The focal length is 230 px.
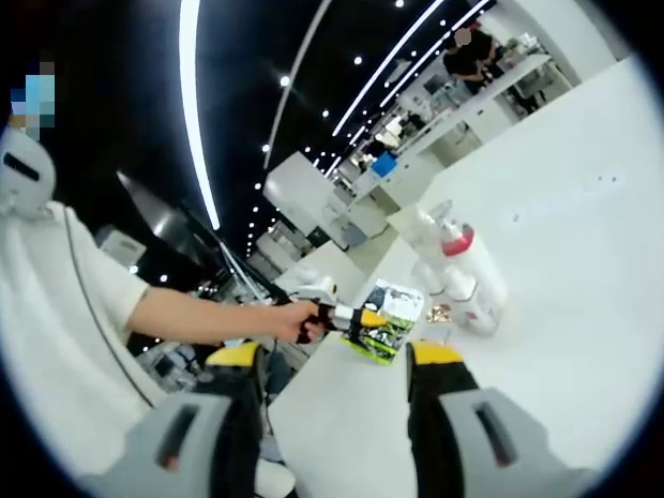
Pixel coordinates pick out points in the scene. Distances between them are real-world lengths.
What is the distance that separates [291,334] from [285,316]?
1.66 inches

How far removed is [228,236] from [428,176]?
14.952 feet

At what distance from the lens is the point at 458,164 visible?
79.8cm

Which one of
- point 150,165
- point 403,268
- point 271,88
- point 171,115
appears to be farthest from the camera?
point 271,88

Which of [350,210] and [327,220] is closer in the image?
[350,210]

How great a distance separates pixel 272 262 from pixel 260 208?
53.70 inches

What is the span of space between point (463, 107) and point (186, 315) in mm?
3322

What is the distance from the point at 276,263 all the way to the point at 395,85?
5.401 m

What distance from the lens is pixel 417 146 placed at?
2776 millimetres

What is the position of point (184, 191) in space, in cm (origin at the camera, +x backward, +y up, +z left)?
(-280.2, 87.1, 224.7)

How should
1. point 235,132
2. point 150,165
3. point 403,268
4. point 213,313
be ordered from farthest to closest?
point 235,132, point 150,165, point 403,268, point 213,313

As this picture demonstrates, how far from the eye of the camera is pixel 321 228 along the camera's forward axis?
468.6 centimetres

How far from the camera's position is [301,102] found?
3.425 m

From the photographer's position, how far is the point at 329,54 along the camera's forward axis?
256.5 cm

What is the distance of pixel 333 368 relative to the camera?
45.5 centimetres

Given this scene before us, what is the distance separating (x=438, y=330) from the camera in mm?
305

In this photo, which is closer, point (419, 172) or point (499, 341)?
point (499, 341)

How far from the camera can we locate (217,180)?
3.504m

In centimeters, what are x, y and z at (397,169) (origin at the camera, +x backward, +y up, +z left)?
(-260.5, 99.3, -82.4)

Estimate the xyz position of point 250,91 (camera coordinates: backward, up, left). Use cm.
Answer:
(-230.1, 209.3, 110.3)

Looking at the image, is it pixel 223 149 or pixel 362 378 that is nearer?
pixel 362 378

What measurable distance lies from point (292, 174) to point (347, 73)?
2.495 metres

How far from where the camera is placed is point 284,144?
429.1cm
